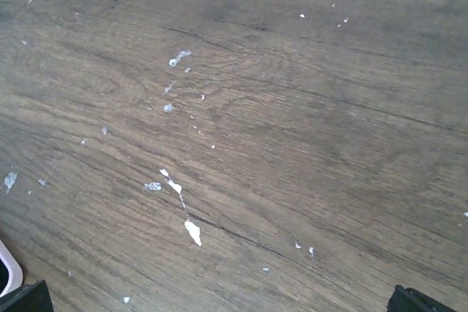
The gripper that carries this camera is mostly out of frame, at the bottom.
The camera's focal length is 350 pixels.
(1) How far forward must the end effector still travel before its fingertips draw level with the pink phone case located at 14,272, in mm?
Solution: 151
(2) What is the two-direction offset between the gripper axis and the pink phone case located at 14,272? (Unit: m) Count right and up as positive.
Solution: -0.172, -0.114
